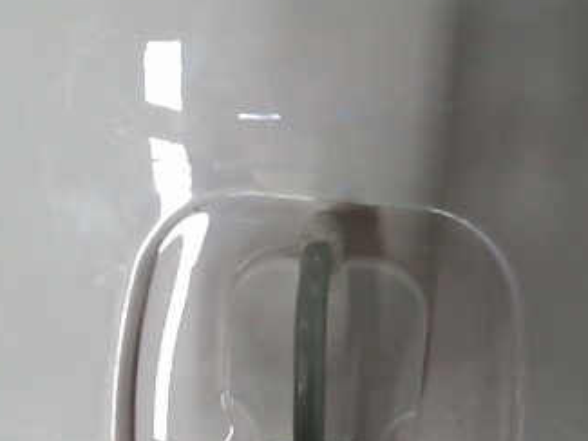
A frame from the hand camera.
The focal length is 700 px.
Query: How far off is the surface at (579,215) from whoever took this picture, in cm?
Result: 16 centimeters
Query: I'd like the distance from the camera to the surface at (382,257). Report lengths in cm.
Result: 16 centimeters
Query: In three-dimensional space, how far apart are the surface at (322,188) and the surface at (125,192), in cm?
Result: 5 centimeters
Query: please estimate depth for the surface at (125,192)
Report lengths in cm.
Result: 17 centimeters
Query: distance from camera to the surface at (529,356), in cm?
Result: 16 centimeters
